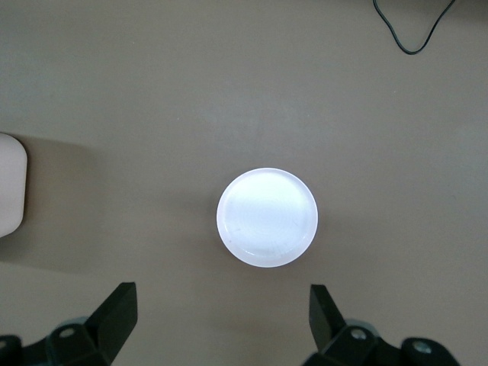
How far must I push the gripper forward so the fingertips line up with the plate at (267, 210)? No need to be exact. Approx. 386 mm.
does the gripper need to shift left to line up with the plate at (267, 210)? No.
